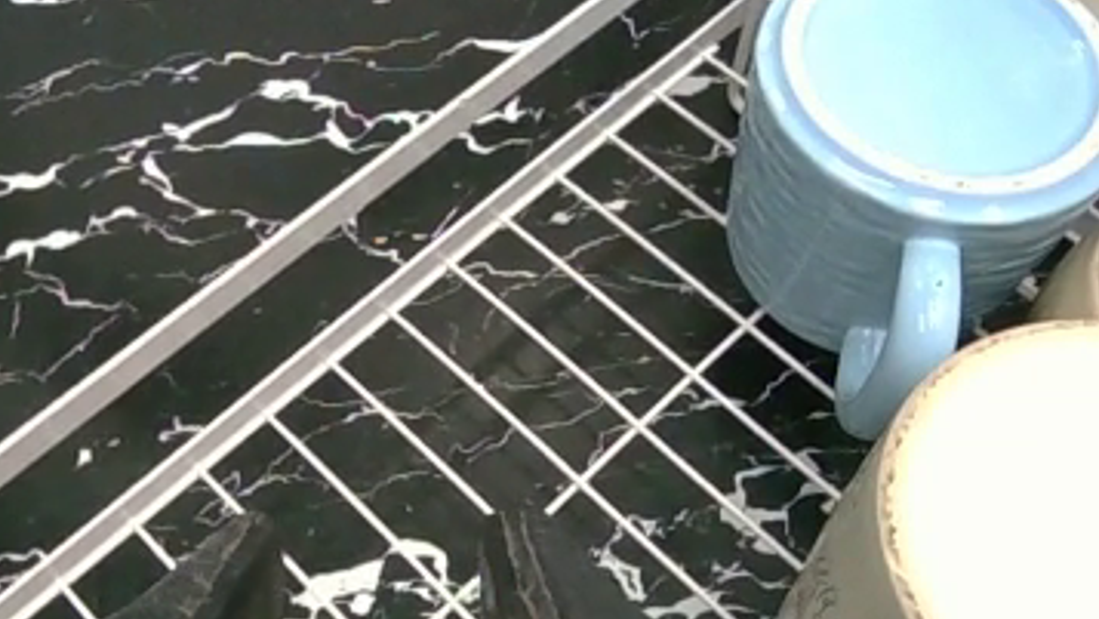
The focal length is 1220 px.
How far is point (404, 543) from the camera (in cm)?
40.2
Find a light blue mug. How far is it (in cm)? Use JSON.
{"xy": [943, 109], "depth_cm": 31.7}
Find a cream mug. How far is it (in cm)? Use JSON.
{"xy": [1094, 515], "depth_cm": 23.1}
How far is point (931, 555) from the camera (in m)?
0.23
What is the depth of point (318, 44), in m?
0.51
